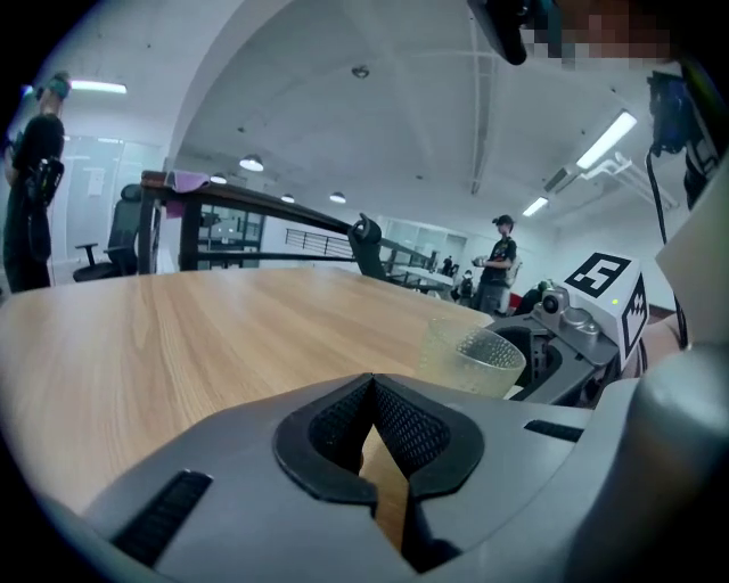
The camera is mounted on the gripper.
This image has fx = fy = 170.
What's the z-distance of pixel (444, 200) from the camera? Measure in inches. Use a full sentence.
The depth of pixel (444, 200) is 191.6 inches.
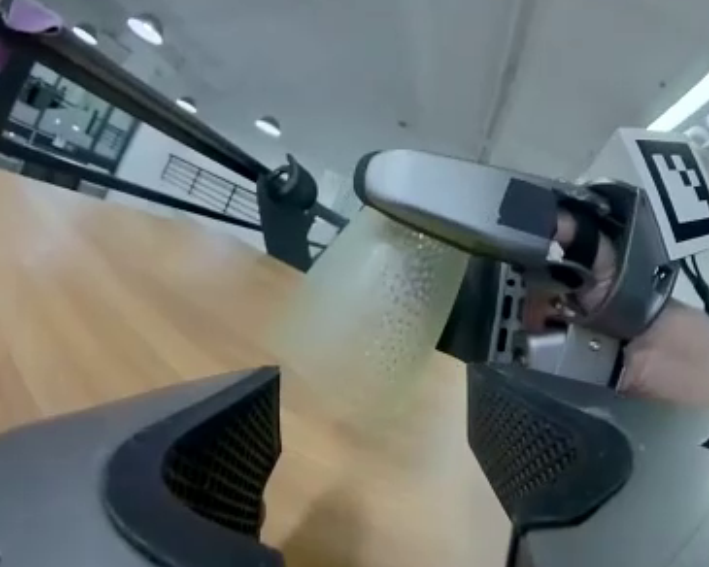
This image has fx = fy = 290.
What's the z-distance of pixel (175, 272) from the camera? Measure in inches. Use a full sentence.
The depth of pixel (175, 272) is 15.1 inches.
